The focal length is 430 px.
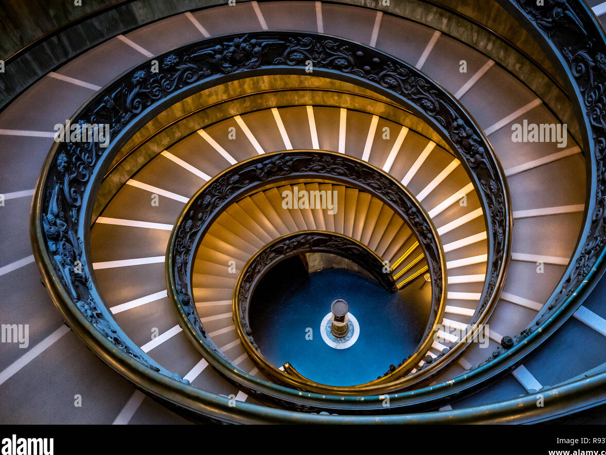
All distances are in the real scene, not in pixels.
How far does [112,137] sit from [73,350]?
3.58 metres

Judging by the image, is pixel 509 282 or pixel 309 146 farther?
pixel 309 146

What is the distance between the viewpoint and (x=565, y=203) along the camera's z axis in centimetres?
606

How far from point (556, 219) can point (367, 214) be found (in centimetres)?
518

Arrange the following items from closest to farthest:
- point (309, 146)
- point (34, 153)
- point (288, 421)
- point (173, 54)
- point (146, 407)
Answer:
point (288, 421), point (146, 407), point (34, 153), point (173, 54), point (309, 146)

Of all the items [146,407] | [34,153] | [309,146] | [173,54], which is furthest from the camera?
[309,146]

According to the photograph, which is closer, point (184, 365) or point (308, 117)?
point (184, 365)

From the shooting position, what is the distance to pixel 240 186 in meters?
8.83

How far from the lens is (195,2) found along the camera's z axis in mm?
7787

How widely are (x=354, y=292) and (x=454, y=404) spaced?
7.50 metres

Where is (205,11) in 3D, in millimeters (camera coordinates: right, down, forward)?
(-1786, -3965, 7828)

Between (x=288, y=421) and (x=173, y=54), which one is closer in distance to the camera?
(x=288, y=421)

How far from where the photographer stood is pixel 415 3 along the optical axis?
7.82 meters

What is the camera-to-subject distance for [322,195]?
415 inches

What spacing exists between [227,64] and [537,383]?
21.0 ft

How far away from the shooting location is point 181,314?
5793 millimetres

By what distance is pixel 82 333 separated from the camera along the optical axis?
138 inches

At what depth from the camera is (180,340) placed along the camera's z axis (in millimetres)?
5886

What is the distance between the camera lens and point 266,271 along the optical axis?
10.5m

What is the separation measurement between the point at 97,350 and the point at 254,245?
666cm

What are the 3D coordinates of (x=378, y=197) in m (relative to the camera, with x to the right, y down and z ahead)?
(1.66, -0.65, 9.32)

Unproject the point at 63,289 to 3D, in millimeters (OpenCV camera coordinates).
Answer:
(-2083, 542, 3749)

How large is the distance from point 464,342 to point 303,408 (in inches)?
91.0
